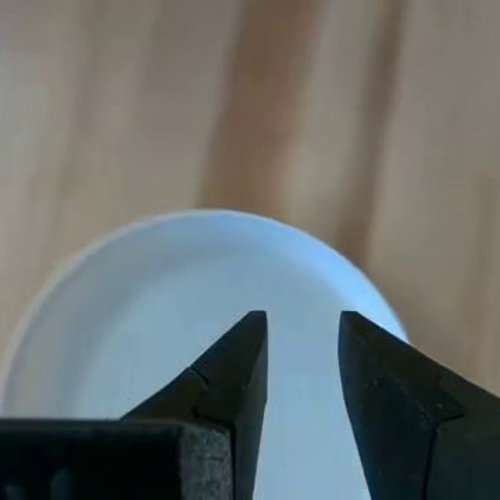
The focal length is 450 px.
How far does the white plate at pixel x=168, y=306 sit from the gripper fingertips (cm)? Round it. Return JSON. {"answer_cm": 12}
